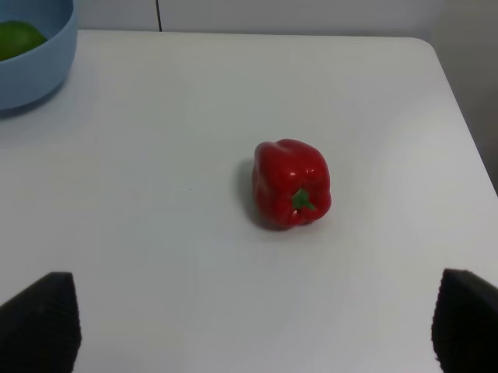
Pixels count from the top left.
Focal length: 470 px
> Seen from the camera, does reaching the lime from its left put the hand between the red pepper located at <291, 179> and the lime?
No.
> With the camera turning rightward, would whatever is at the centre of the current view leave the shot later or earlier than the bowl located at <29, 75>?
Later.
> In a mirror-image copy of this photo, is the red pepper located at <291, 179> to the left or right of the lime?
Left.
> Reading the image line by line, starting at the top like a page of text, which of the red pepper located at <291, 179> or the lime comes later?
The red pepper.
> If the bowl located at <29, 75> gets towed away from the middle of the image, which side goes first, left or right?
Left.
